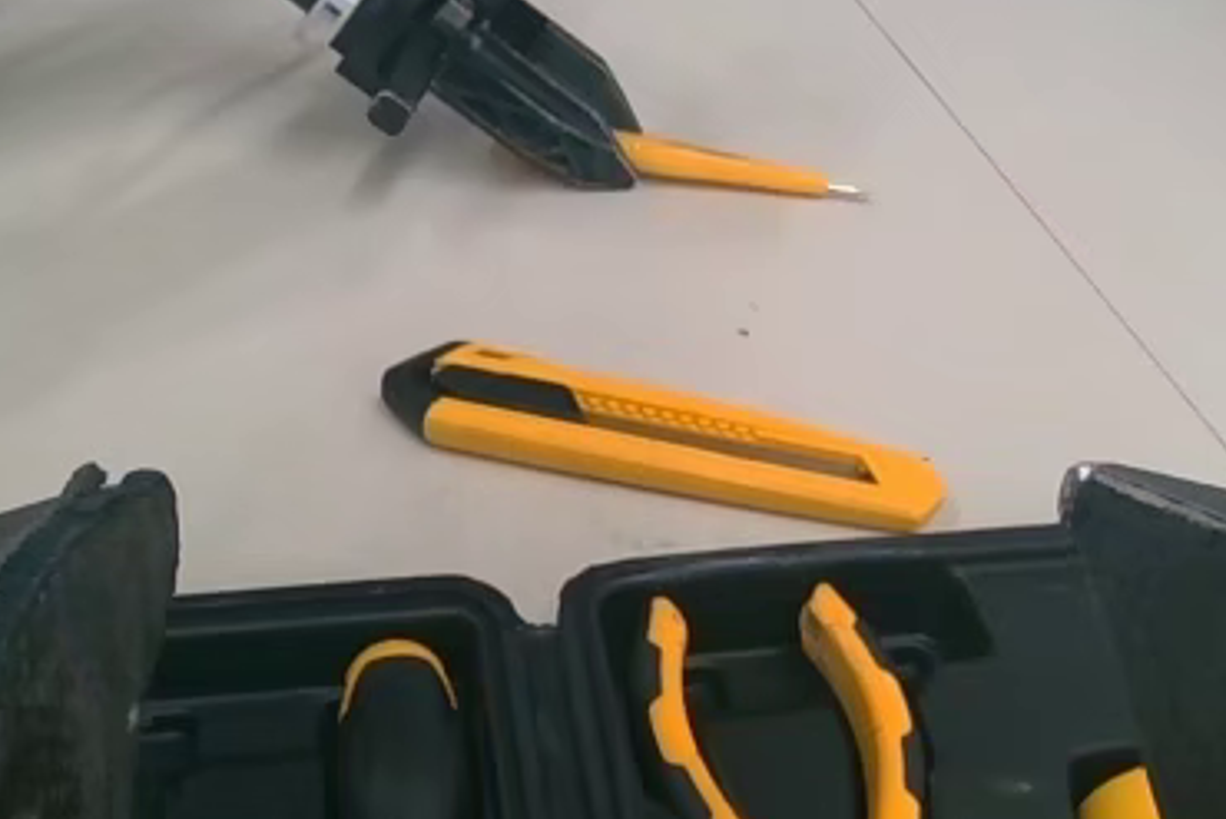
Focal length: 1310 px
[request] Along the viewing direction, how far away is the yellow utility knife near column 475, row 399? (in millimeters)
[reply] Approximately 329 millimeters.
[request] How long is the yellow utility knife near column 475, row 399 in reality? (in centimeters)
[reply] That's around 14 centimeters.
